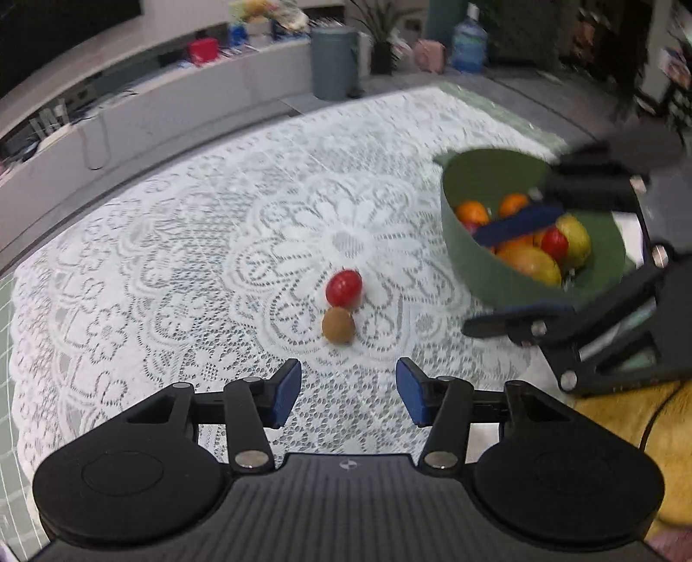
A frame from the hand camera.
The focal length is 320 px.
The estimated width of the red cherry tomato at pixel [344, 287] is 0.03 m.
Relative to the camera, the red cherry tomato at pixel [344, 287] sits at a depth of 0.27 m.
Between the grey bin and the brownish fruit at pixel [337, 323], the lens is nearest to the brownish fruit.
